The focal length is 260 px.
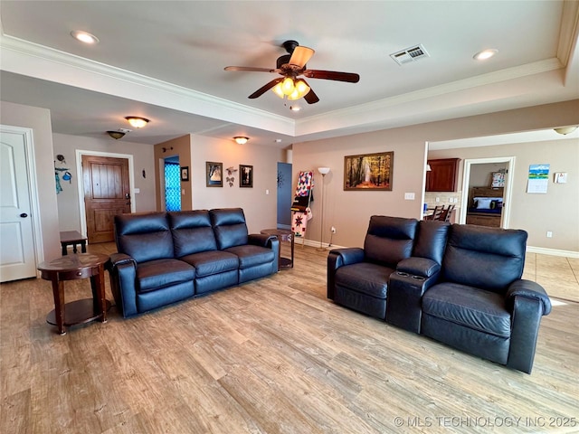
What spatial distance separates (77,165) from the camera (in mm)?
5758

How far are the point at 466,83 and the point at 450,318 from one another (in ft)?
9.89

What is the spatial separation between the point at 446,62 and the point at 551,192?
15.1 feet

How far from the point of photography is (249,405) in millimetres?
1625

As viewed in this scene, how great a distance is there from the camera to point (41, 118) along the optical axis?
12.0 feet

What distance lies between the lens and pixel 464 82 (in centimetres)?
337

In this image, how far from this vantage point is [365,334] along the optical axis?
8.00ft

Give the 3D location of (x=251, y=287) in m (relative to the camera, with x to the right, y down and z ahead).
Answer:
(-0.53, 0.97, 3.56)

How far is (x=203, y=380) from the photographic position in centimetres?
183

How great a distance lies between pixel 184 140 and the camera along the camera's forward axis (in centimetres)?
566

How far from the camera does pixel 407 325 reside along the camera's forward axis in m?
2.43

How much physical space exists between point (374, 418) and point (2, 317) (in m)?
3.59

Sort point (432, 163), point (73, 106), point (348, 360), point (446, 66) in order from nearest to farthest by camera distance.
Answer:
point (348, 360)
point (446, 66)
point (73, 106)
point (432, 163)

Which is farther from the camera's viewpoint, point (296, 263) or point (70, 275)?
point (296, 263)

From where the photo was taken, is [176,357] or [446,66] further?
[446,66]

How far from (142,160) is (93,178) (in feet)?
3.85

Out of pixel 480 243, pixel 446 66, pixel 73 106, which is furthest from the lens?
pixel 73 106

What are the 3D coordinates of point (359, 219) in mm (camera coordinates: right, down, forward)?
(1445, 47, 5312)

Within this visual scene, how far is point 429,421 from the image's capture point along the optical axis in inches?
60.1

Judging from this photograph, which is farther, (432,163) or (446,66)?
(432,163)

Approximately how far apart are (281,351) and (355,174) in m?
3.97

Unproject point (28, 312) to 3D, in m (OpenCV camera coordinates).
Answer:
(-2.78, 1.02, 2.75)

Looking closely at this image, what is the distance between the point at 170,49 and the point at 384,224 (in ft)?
10.1
